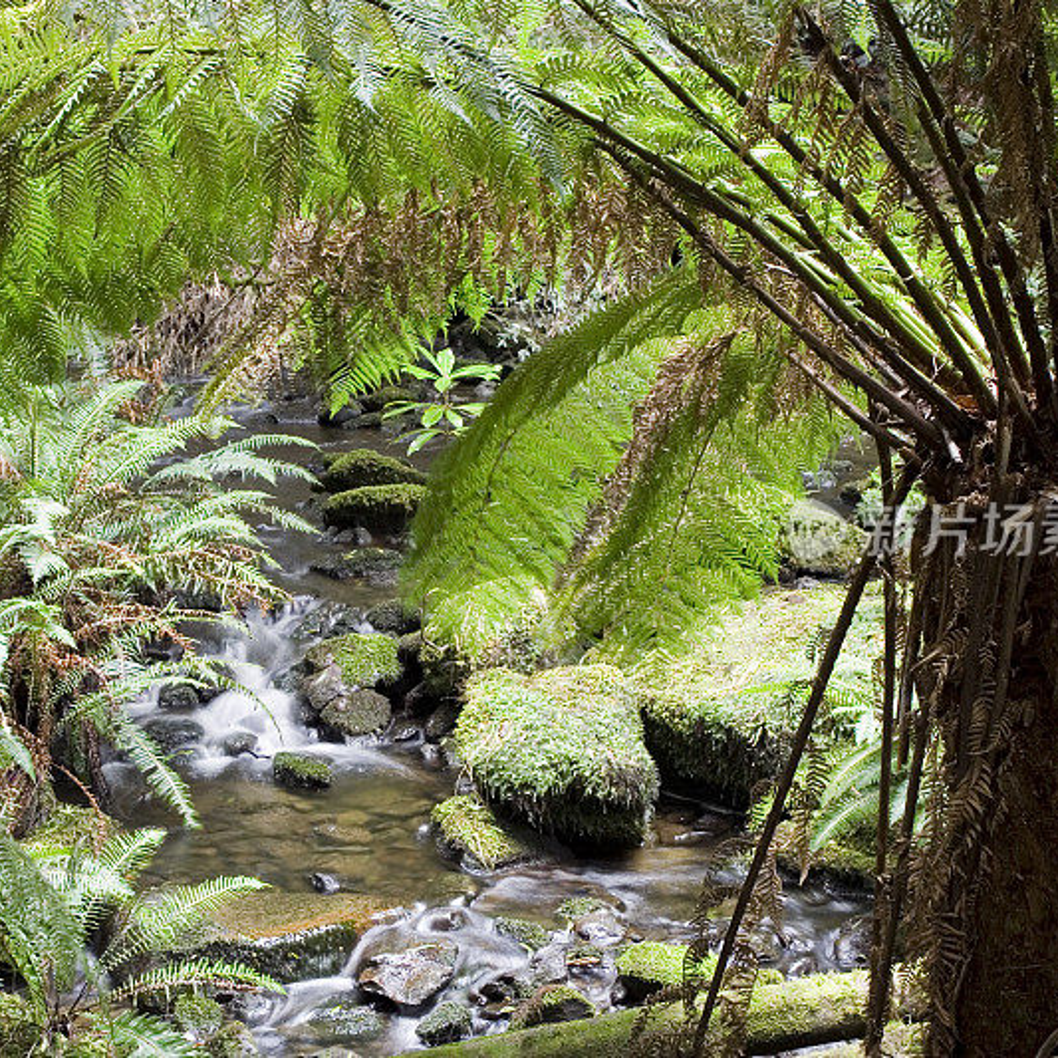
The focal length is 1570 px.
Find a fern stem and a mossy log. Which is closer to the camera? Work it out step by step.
Fern stem: at (794, 761), depth ~ 281.3 cm
Mossy log: at (765, 1023), depth ~ 352.9 cm
Comparison: 281.3 < 352.9
Closer to the camera: fern stem
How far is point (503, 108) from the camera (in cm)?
249.5
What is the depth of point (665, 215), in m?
2.730
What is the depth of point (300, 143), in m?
2.570
